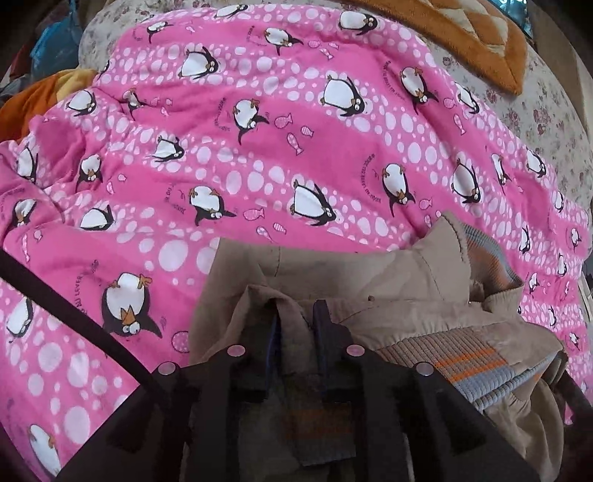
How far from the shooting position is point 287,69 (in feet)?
0.677

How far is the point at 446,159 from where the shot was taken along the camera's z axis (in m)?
0.223

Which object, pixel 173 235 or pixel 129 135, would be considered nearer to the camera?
pixel 173 235

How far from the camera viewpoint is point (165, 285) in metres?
0.124

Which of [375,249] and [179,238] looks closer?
[179,238]

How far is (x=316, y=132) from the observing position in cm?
22.0

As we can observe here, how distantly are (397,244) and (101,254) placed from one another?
285mm

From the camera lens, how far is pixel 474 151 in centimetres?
20.6

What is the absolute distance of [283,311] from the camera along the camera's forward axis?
0.353 ft

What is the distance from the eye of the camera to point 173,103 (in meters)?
0.211

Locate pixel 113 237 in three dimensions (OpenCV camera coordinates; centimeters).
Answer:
(-12.4, -0.8, 11.7)

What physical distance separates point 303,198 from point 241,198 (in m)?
0.066

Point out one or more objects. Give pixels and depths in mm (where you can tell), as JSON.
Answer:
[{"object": "beige jacket", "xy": [388, 292]}, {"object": "floral bedsheet", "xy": [537, 111]}, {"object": "pink penguin blanket", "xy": [258, 149], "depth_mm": 227}, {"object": "checked orange cushion", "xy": [463, 34]}]

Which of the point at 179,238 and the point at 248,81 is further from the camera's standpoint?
the point at 248,81

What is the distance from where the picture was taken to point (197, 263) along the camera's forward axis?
136mm

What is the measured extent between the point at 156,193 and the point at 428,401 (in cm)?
24.5

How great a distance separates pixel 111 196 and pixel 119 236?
3.56 inches

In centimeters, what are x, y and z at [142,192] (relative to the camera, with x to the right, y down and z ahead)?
(-15.2, -5.5, 18.3)
